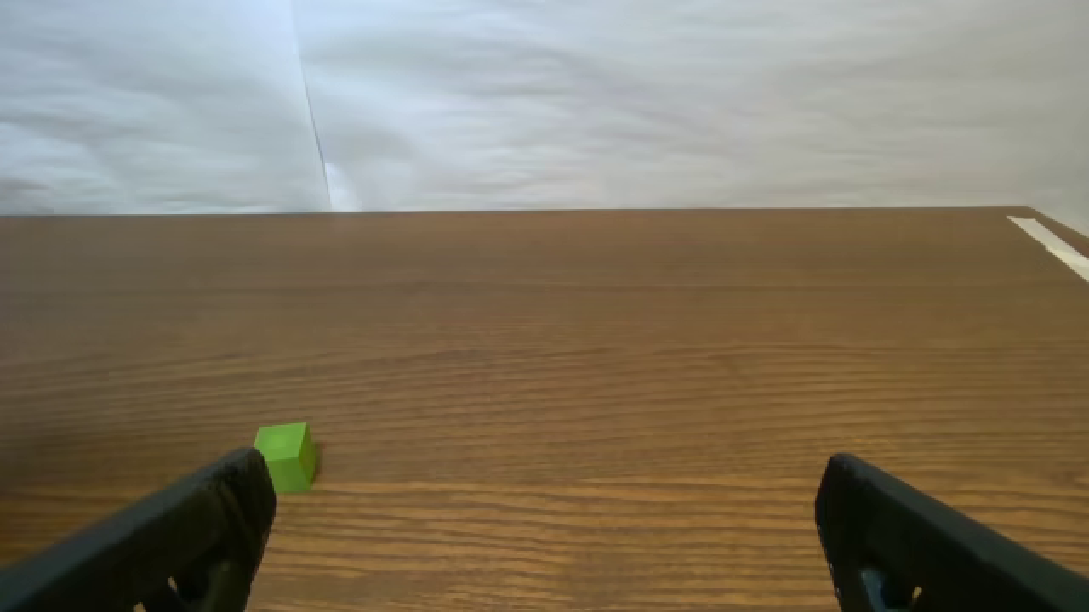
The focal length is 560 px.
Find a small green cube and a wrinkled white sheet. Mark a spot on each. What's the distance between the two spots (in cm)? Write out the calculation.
Small green cube: pixel (285, 444), depth ≈ 29.9 cm
Wrinkled white sheet: pixel (157, 124), depth ≈ 57.4 cm
Difference in the image plane ≈ 37.6 cm
Depth difference = 57.4 − 29.9 = 27.5 cm
Distance = √(difference in the image plane² + depth difference²) = √(37.6² + 27.5²) = 46.6 cm
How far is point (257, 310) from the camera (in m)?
0.459
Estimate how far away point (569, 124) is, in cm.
57.6
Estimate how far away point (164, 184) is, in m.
0.611
